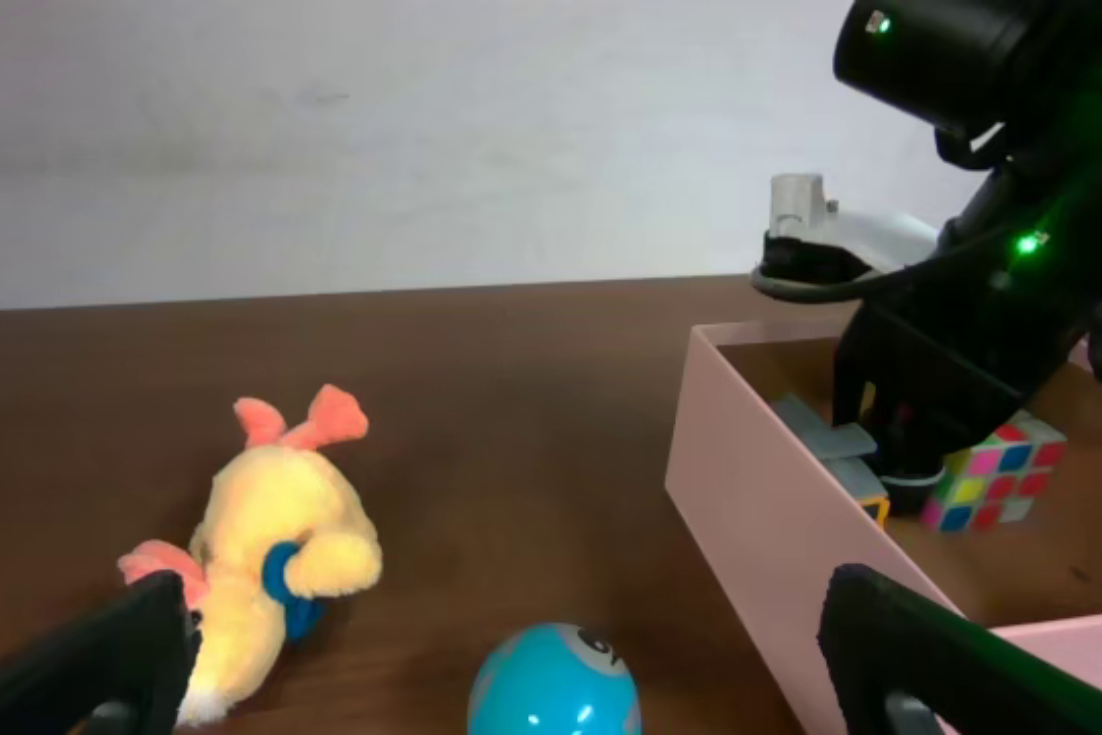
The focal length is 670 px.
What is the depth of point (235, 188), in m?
0.557
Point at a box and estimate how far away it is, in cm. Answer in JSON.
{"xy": [1054, 578], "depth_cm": 32.6}
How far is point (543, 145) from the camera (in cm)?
57.9
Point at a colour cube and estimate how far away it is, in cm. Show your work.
Pixel: (990, 488)
Opposite edges: (968, 527), (1028, 414)
Size in pixels = √((1028 − 968)² + (527 − 414)²) = 128 px
Real size ≈ 6.7 cm
Distance from the camera = focal length × real size ÷ size in pixels = 670 × 6.7 ÷ 128 = 35.1 cm
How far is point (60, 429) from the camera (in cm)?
42.3
